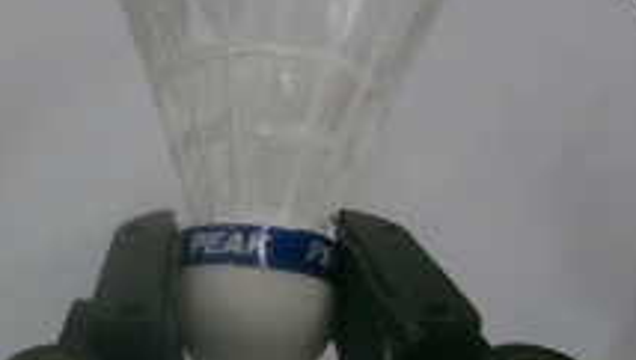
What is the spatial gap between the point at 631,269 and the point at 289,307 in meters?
0.26

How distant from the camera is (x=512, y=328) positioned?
25.6cm

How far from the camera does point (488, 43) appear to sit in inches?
13.04

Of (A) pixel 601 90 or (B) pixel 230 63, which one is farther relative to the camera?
(A) pixel 601 90

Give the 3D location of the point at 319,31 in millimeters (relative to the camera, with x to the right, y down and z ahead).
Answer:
(0, -19, 84)

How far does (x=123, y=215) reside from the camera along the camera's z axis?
19.3 centimetres

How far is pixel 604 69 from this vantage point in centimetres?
37.0

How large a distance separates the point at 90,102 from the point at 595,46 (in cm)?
28.0

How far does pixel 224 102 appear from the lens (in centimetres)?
8.3

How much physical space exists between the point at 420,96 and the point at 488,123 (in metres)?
0.04

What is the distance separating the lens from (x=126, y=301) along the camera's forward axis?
0.242ft

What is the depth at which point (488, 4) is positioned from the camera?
0.35 meters

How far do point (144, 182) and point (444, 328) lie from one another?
0.15 metres

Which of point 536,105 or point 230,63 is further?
point 536,105

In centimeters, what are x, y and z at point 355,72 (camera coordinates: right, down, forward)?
(0.4, -1.4, 8.6)

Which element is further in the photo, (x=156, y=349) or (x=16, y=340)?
(x=16, y=340)

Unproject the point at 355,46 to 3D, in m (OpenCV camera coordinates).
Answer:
(0.004, -0.017, 0.085)

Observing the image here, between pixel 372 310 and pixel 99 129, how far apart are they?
14.9 centimetres

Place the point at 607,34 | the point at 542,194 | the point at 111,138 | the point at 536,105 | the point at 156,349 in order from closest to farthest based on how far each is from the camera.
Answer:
the point at 156,349 → the point at 111,138 → the point at 542,194 → the point at 536,105 → the point at 607,34

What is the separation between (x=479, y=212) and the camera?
275 mm

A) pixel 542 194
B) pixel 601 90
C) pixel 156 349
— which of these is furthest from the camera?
pixel 601 90

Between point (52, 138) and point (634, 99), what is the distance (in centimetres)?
30.3

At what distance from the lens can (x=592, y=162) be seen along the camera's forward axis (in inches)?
12.95
